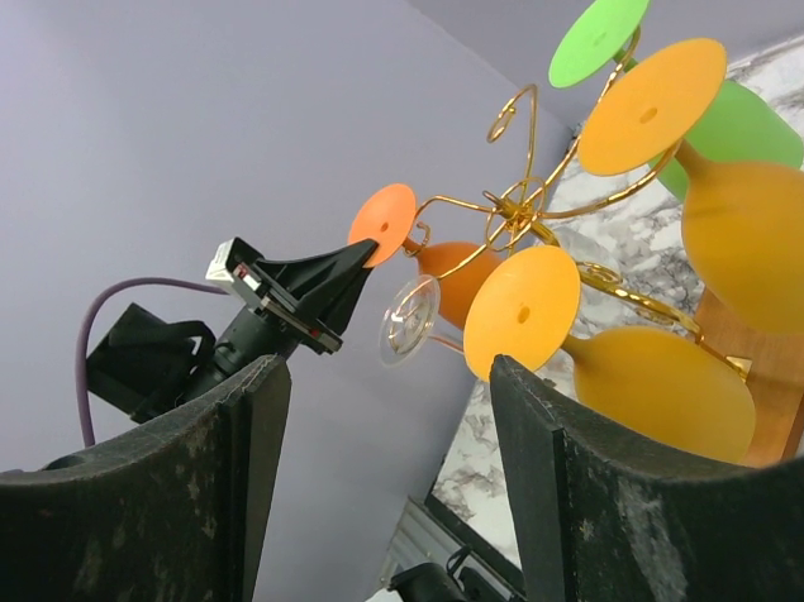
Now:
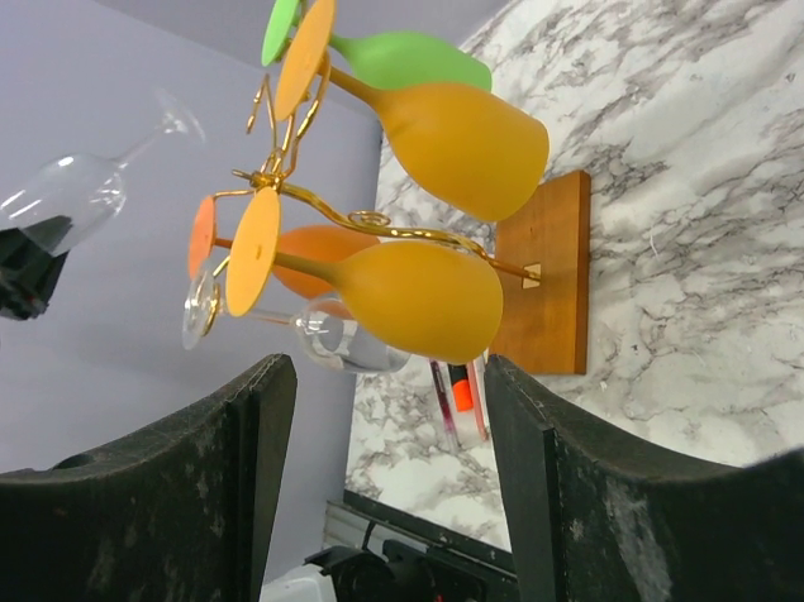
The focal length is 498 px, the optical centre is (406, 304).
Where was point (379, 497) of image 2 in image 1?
[468, 520]
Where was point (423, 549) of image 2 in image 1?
[506, 596]
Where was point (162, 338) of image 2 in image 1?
hidden
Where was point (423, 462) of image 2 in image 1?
hidden
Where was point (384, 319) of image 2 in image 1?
[623, 417]
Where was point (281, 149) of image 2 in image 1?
[542, 182]
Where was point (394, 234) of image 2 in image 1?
[619, 294]
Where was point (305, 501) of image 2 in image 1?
[389, 491]
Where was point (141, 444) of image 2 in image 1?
on the gripper
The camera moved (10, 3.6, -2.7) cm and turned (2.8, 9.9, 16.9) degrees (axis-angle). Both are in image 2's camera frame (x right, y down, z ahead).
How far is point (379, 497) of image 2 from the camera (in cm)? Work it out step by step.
In image 1: (468, 520)
Lens distortion: small
Without the rotation = (468, 520) rotated by (-2.8, -9.9, -16.9) degrees = (447, 530)
Shift in x = 447 - 379 = 68 px
Pixels from centre = 447 - 406 = 41 px
Depth = (focal length · move right - pixels from centre · move ahead) / shift = (498 · 10 - 41 · (-2.7)) / 68 = (4980 - (-110.7)) / 68 = 5090.7 / 68 = 74.9 cm
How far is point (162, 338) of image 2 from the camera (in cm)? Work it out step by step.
In image 1: hidden, so can't triangulate
Depth by eye ≈ 74.0 cm
